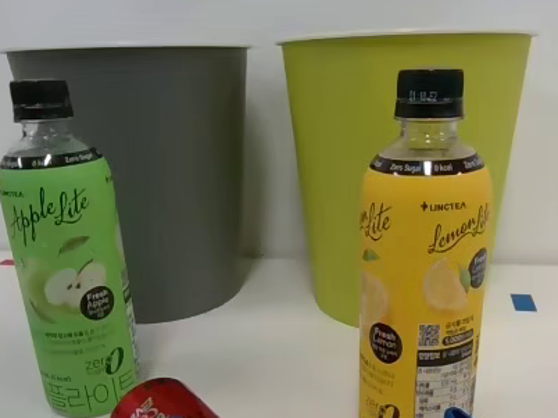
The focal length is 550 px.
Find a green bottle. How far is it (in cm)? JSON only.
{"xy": [60, 211], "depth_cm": 29.1}
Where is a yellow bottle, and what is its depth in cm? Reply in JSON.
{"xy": [425, 221], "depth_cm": 24.1}
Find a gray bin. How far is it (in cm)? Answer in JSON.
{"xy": [172, 140], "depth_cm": 42.6}
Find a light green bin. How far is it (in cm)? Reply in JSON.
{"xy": [342, 104], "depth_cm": 39.2}
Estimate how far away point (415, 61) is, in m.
0.36
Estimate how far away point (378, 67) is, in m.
0.37
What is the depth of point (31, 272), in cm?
30.3
